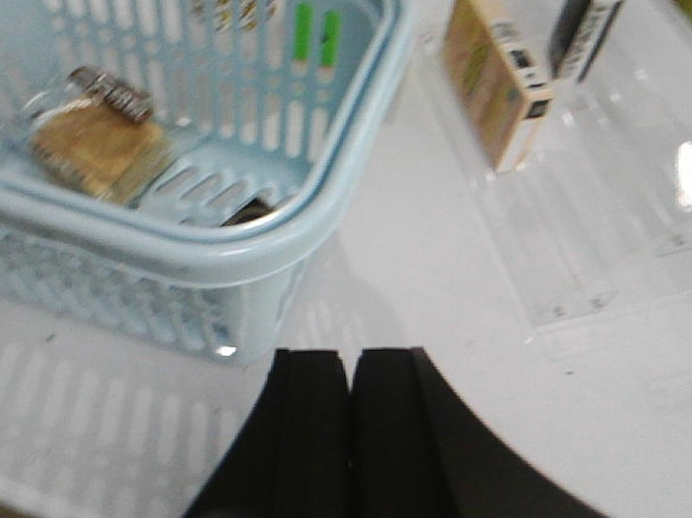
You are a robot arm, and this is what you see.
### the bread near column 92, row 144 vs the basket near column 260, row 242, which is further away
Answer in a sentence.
From the camera's viewpoint, the farther of the bread near column 92, row 144 and the basket near column 260, row 242 is the bread.

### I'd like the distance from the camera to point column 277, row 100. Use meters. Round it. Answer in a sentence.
In this image, the depth of point column 277, row 100 is roughly 0.44m.

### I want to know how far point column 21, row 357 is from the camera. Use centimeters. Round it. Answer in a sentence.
In camera coordinates, point column 21, row 357 has a depth of 39cm.

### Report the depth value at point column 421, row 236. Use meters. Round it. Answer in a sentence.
Point column 421, row 236 is at a depth of 0.47m.

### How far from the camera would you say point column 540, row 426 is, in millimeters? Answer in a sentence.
Point column 540, row 426 has a depth from the camera of 399mm.

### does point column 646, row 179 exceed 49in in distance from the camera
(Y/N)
N

